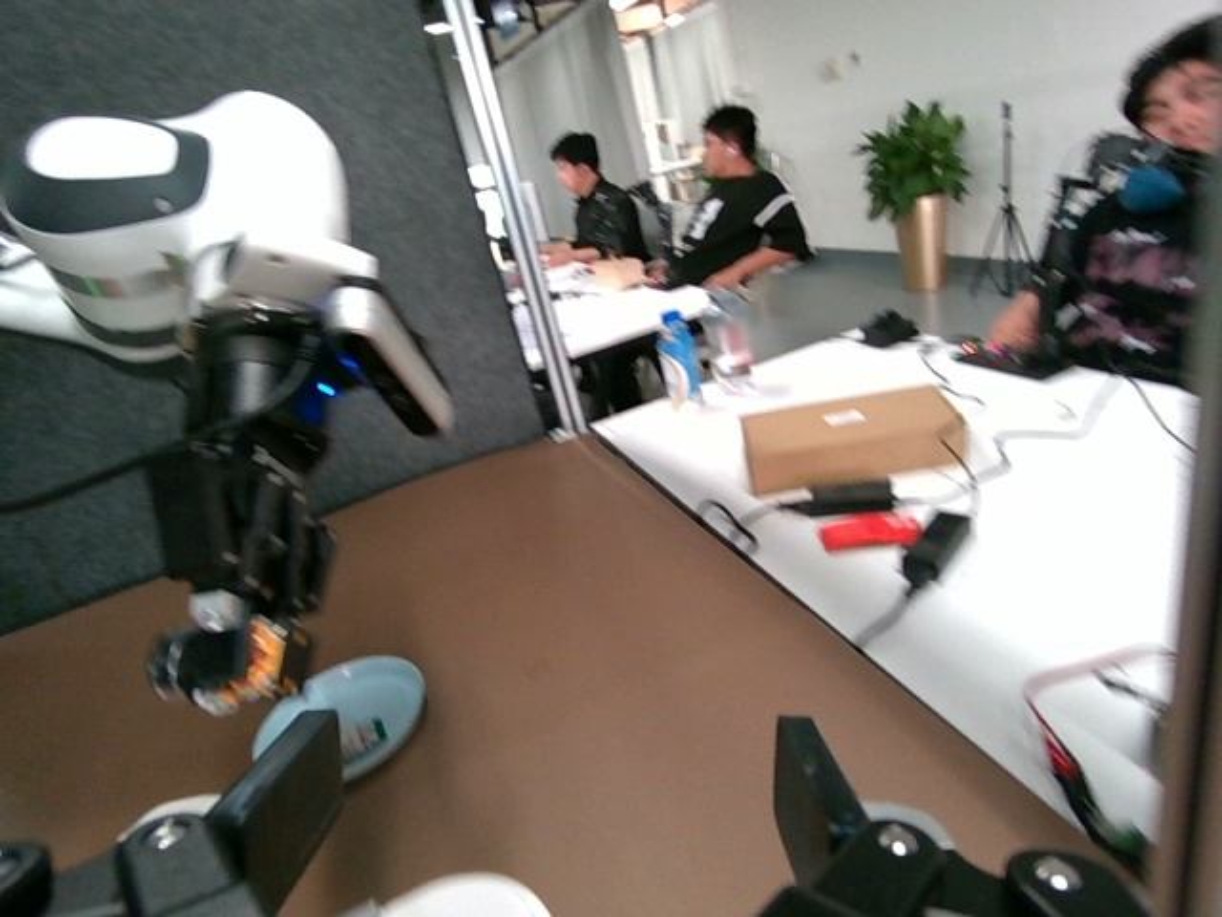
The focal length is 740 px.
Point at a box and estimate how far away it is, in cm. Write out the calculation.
Pixel: (860, 438)
Endpoints: (747, 456), (963, 420)
Size in the image = sqrt((963 - 747)^2 + (456 - 420)^2) = 219 px
Actual size: about 29.3 cm
Depth = focal length * actual size / size in the image = 740 * 29.3 / 219 = 99.0 cm
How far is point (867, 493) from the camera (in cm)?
95.5
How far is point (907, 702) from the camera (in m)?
0.658
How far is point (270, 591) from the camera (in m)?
0.379
